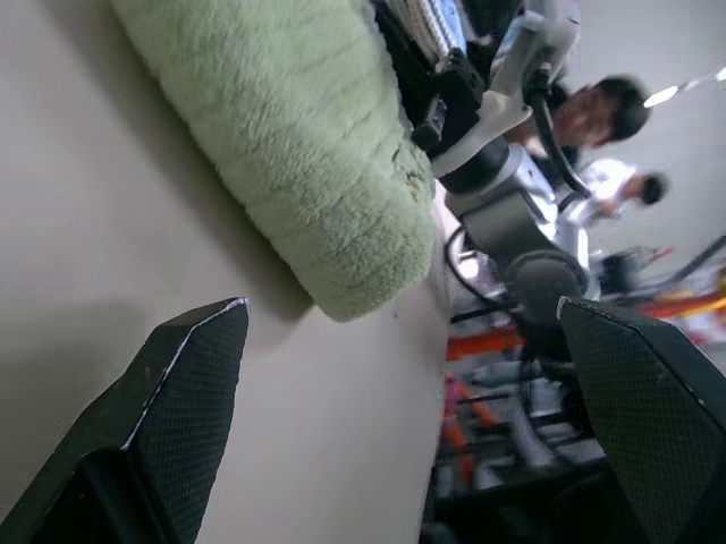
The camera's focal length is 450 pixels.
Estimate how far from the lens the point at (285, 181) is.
The point at (285, 181) sits about 12.3 centimeters away.
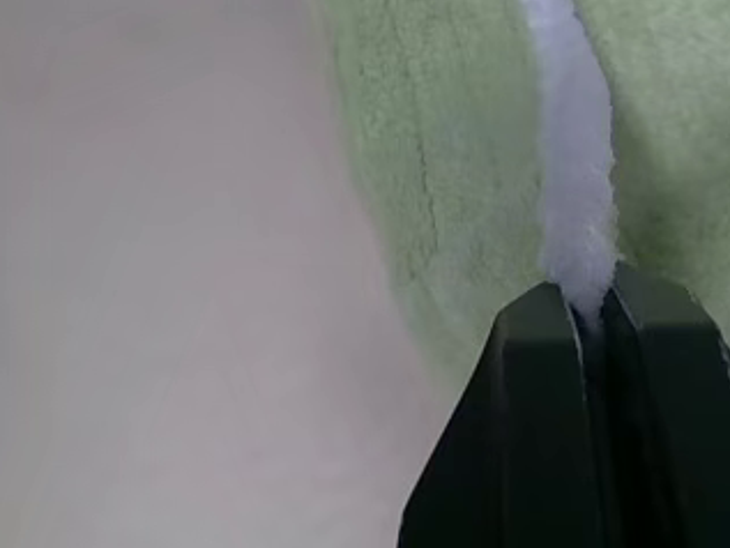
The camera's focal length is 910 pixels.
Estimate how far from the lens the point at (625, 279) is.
The point at (625, 279) sits about 8.4 centimeters away.
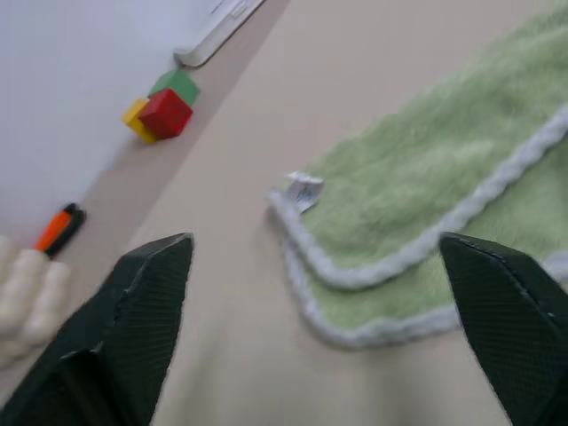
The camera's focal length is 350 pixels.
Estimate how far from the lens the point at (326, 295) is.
The point at (326, 295) sits about 16.8 centimeters away.
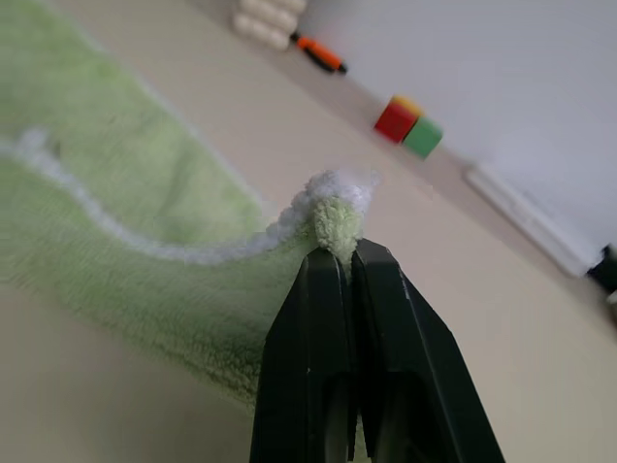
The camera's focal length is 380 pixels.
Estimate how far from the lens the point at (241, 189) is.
The point at (241, 189) sits about 24.7 centimeters away.
